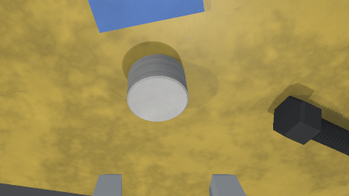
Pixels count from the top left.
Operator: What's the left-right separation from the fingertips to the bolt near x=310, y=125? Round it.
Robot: Something like 12 centimeters right.
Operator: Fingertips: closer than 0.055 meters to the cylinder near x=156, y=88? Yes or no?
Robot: No
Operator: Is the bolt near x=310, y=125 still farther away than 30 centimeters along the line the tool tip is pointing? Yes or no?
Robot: No
